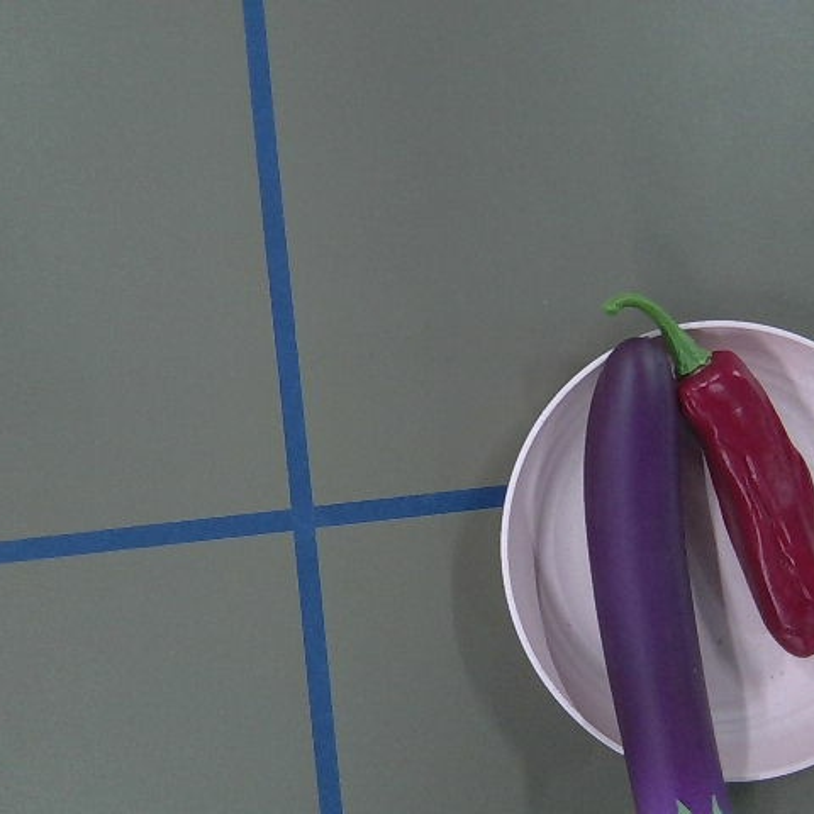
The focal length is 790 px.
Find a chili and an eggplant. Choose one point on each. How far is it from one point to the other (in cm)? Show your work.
Chili: pixel (760, 499), depth ≈ 34.2 cm
Eggplant: pixel (648, 577), depth ≈ 31.4 cm
Offset across the image ≈ 6.3 cm
Depth offset = 34.2 - 31.4 = 2.8 cm
Straight-line distance = sqrt(offset across the image^2 + depth offset^2) = sqrt(6.3^2 + 2.8^2) = 6.9 cm
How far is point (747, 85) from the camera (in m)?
0.393
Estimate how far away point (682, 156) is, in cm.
38.9
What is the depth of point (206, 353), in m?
0.372
